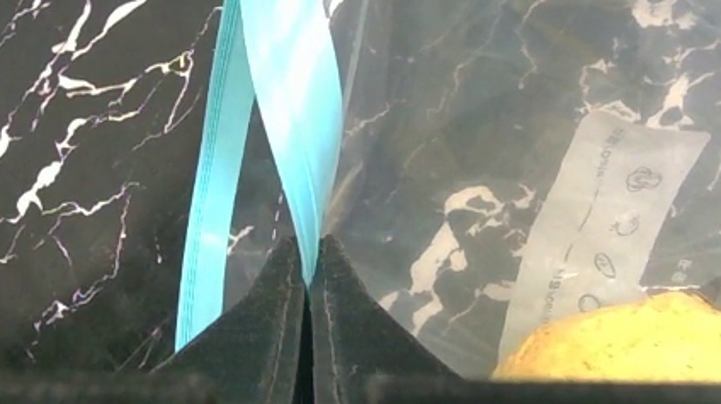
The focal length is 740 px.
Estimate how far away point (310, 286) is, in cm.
11.6
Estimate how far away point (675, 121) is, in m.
0.287
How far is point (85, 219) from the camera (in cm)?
33.4
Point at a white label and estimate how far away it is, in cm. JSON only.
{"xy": [630, 162], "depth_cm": 28.7}
